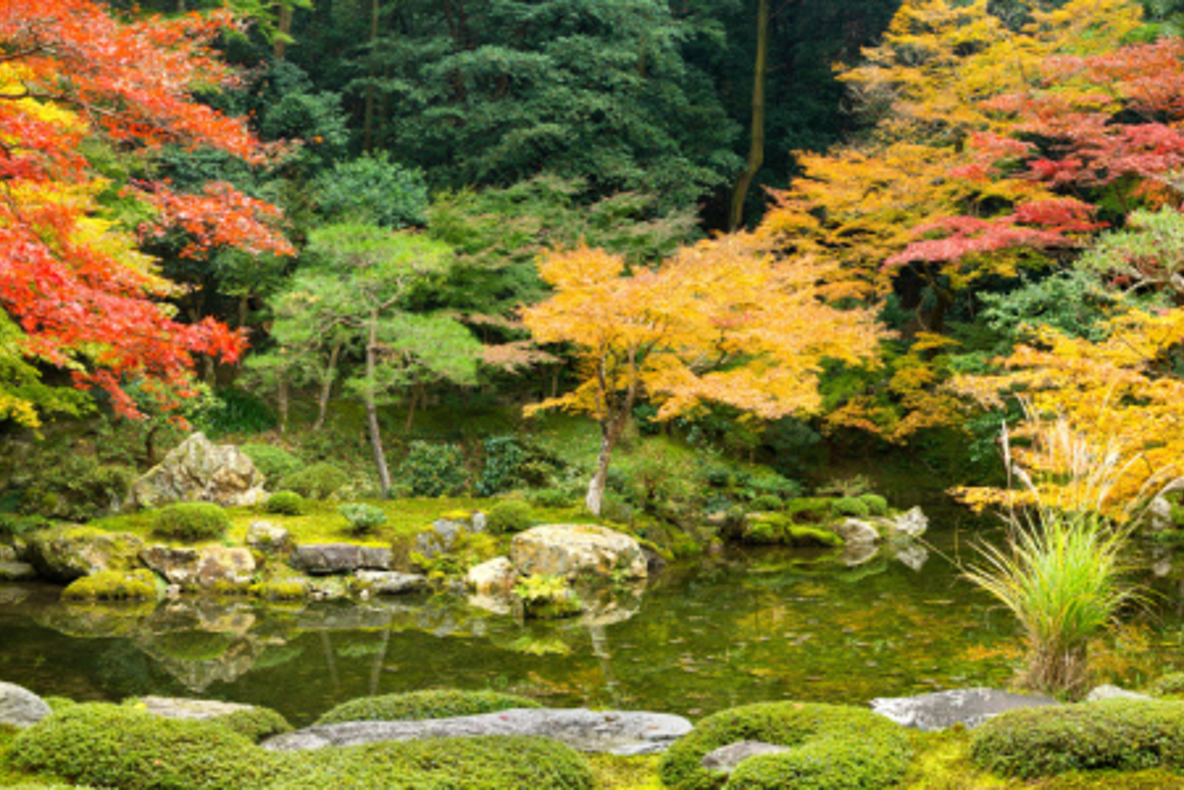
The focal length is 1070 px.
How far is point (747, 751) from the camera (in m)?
4.195
